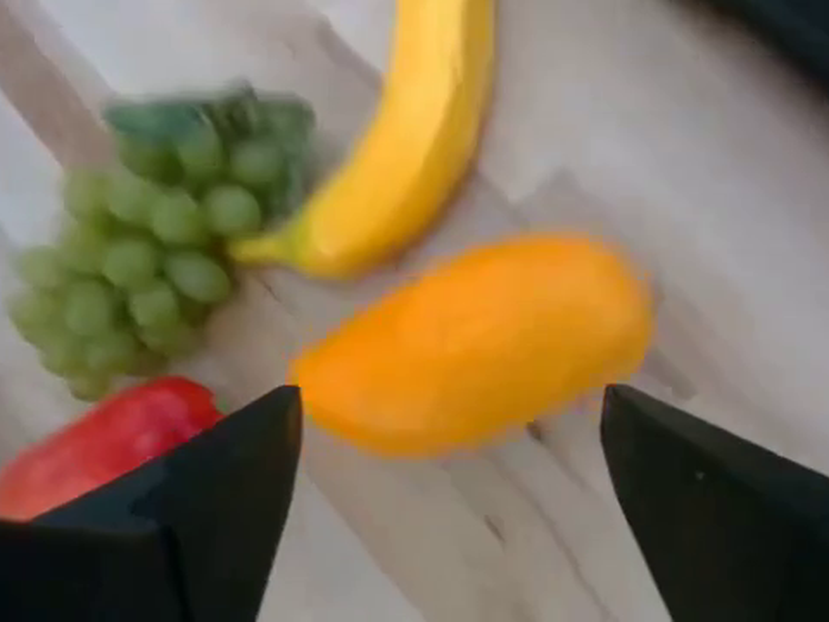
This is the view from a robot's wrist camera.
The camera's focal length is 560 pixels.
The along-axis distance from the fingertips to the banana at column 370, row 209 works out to 101 mm.
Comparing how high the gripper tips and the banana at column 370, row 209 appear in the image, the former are lower.
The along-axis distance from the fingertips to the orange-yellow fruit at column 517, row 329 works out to 53 mm.
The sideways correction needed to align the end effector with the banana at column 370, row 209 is 21 mm to the left.
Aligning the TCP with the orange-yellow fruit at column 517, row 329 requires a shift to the right.
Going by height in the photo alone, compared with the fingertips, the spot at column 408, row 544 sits lower.
